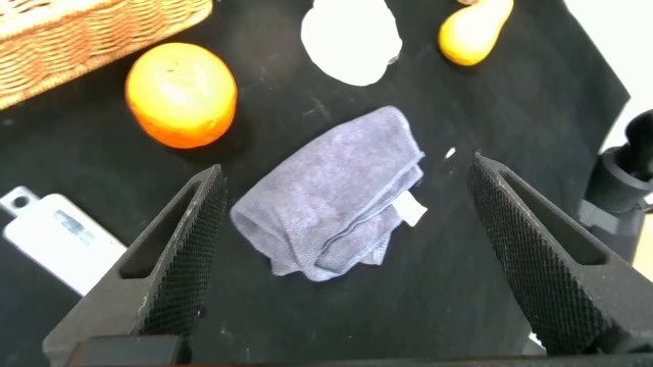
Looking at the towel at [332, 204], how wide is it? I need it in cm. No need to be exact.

approximately 12 cm

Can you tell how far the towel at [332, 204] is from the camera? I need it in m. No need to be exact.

approximately 0.28 m

